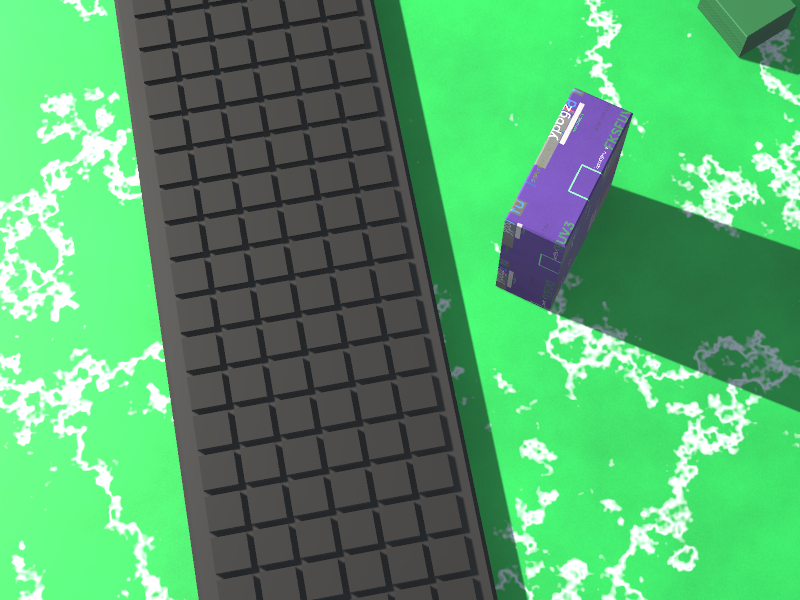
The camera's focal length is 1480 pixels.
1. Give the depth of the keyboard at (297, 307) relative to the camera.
69.7 cm
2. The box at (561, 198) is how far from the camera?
63.6 cm
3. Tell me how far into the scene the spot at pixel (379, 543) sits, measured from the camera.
66.0 cm
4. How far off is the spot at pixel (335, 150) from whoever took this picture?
72.0 cm
